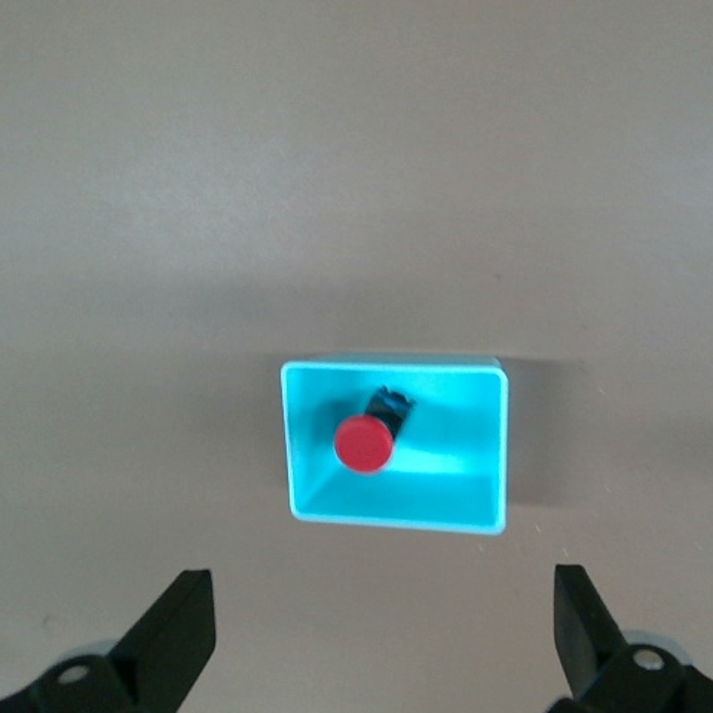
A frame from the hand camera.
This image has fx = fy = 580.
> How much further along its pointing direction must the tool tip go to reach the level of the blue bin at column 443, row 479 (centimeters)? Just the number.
26.3
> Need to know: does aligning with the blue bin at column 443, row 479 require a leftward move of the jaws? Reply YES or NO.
NO
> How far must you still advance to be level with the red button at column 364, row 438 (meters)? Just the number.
0.197
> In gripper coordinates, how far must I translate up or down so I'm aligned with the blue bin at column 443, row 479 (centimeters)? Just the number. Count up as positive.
-4.8
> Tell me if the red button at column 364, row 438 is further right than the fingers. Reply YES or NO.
NO
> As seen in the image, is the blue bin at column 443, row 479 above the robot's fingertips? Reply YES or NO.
YES
